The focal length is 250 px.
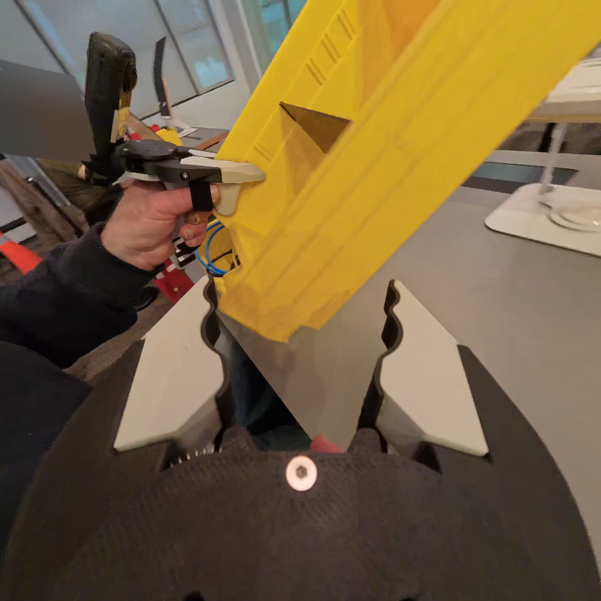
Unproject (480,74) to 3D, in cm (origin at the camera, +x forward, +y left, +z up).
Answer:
(12.4, -8.9, 11.2)

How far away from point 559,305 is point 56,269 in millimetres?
609

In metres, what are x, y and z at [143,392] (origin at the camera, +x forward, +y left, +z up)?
(0.069, 0.043, -0.025)

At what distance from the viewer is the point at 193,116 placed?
168.96 inches

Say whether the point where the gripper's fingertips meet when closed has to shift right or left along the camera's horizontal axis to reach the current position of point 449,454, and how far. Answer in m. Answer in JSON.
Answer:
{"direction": "right", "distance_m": 0.033}

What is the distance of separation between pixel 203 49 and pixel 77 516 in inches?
229.93

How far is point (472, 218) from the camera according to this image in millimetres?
474

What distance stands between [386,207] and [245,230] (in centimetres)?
21.8

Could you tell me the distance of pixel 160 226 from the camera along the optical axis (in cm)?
28.1

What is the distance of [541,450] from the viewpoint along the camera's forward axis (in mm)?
58

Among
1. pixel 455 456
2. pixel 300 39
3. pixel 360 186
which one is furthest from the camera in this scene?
pixel 300 39

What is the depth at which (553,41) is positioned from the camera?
120 millimetres

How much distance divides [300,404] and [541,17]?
1.154ft

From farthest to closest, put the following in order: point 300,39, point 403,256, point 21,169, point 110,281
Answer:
point 21,169, point 403,256, point 110,281, point 300,39

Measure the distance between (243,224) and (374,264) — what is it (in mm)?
208

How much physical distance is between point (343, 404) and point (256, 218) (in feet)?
0.86

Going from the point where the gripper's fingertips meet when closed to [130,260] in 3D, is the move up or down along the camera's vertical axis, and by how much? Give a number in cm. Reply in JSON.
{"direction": "up", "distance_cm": 3.3}

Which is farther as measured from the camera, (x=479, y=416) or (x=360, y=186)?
(x=360, y=186)

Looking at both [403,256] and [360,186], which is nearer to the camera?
[360,186]

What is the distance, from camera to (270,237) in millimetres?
148

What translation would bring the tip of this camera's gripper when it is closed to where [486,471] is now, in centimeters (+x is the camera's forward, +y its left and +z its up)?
(-9.9, -3.9, -5.1)

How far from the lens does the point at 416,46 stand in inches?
4.43

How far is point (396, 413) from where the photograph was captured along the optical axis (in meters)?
0.07

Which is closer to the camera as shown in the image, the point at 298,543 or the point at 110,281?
the point at 298,543

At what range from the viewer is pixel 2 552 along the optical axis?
0.16 metres

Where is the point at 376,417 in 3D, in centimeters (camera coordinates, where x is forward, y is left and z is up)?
(7.5, -2.2, -3.5)

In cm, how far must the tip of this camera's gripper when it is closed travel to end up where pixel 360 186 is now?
6.3
